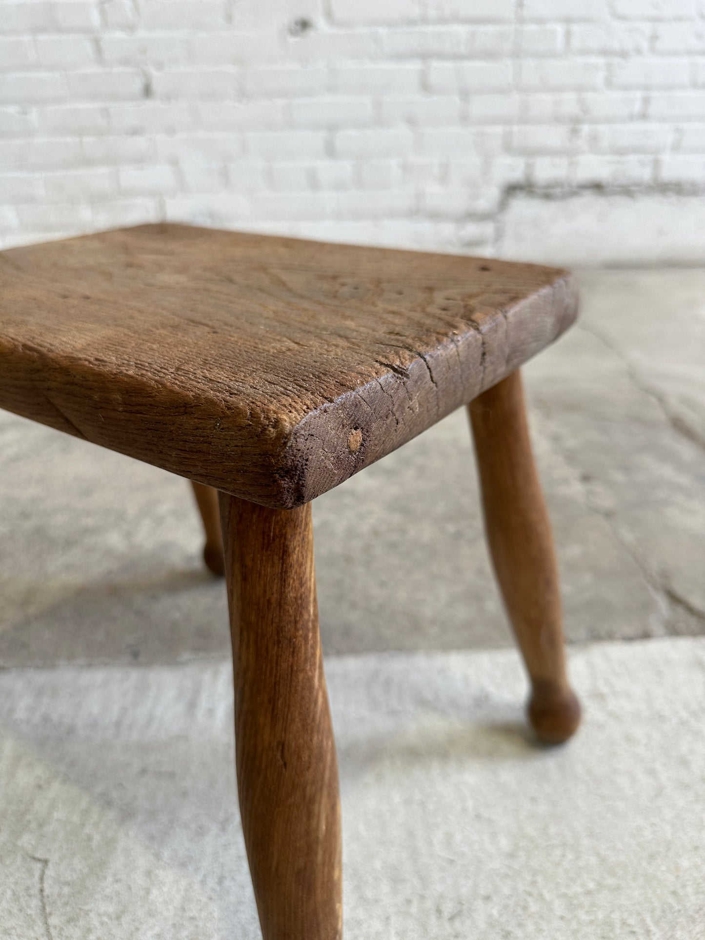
Q1. Does the rounded leg foot at (553, 712) measure less than 2.1 centimeters from side to side?
A1. no

Q2. Is the width of the stool leg at (525, 552) above 2.4 centimeters?
A2. yes

Q3. What is the depth value of the rounded leg foot at (553, 712)? Use a full sentence.
A3. The rounded leg foot at (553, 712) sits 77 centimeters from the camera.

Q4. How long does the stool leg at (525, 552) measure from end to end? Use a full sentence.
A4. The span of the stool leg at (525, 552) along its longest direction is 22 centimeters.

